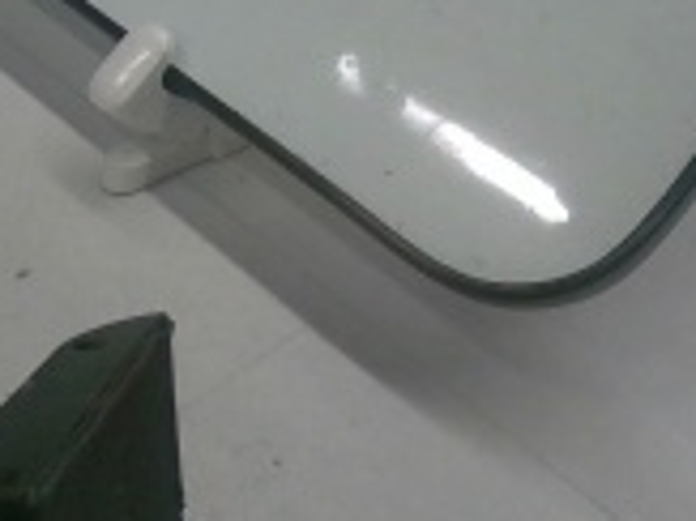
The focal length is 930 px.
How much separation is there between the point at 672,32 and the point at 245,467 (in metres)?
0.114

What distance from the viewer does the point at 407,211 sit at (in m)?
0.182

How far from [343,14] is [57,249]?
8.1 centimetres

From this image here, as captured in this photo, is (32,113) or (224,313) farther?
(32,113)

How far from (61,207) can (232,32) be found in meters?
0.057

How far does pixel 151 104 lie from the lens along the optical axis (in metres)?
0.211

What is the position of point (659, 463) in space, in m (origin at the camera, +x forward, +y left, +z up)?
(0.186, -0.064, -0.042)

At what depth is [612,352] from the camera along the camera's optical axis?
20.7 cm

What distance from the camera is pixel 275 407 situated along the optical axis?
0.187 m

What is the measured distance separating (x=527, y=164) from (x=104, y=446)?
116 mm

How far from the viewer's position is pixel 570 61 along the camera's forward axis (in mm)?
177

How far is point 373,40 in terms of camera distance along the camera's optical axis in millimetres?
194

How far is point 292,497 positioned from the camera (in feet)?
0.565

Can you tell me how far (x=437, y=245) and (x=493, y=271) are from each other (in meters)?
0.012

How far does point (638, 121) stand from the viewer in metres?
0.169

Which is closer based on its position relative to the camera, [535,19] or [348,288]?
[535,19]

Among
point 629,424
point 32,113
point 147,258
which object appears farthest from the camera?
point 32,113

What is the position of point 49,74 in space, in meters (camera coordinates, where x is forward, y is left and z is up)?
(0.256, 0.079, 0.049)

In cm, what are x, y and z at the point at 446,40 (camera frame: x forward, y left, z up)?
(18.8, -2.0, 4.4)

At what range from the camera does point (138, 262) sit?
0.211m

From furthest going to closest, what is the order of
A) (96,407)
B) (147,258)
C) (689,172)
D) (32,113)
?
(32,113) → (147,258) → (689,172) → (96,407)

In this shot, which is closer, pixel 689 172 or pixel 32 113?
pixel 689 172

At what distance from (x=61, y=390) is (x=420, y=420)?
0.375 ft
